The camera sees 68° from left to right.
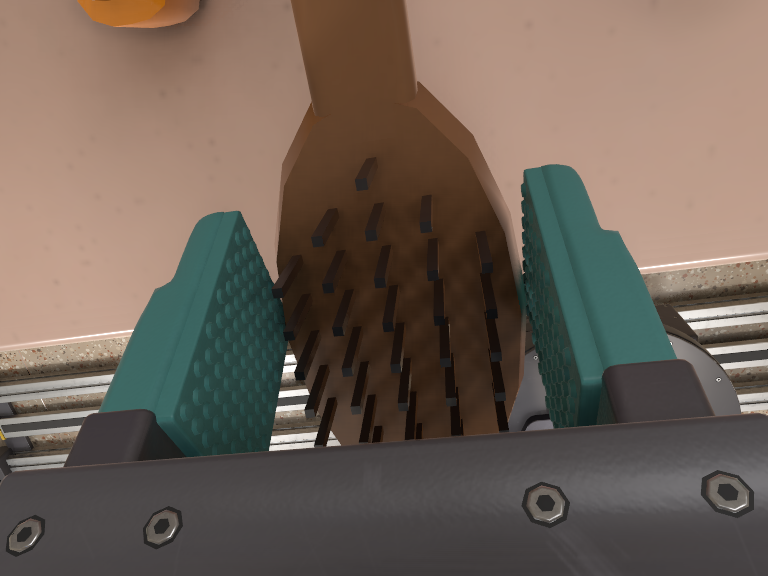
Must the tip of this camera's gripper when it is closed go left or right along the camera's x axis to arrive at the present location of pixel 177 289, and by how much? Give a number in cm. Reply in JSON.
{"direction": "left", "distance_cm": 4.0}

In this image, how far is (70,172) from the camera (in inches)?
8.92

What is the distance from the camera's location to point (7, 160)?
0.227 meters

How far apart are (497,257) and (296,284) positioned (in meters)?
0.046

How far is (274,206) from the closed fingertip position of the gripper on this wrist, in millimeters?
107

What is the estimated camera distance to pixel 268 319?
0.432ft

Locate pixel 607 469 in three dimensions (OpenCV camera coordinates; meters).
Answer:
(0.024, 0.019, 0.061)

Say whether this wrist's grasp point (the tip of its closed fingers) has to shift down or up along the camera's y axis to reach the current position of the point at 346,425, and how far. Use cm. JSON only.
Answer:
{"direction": "down", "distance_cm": 4.3}

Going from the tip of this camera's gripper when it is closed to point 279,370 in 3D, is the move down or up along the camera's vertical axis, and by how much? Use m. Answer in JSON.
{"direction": "down", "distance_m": 0.027}

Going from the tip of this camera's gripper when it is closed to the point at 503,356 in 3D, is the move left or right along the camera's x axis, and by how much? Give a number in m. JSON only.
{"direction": "right", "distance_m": 0.026}

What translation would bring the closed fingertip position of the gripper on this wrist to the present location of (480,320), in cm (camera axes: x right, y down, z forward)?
(2.0, 1.5, -0.1)

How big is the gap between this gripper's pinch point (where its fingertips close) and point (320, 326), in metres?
0.024

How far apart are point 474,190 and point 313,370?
0.192 ft

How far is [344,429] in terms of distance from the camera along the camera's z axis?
0.481 ft

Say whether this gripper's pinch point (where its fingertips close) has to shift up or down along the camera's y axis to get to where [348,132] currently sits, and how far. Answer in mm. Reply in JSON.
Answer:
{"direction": "up", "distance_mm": 24}

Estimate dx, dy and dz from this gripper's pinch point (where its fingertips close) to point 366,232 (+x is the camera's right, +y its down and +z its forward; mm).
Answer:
(-5, -3, -26)

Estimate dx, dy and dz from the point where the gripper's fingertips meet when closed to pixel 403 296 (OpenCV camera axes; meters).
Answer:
(0.003, 0.009, -0.002)

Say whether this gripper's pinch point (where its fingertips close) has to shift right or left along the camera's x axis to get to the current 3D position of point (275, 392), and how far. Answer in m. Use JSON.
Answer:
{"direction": "left", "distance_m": 0.027}

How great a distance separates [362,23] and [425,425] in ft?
0.307

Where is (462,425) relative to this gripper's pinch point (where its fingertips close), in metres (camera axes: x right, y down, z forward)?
(0.017, 0.041, 0.009)
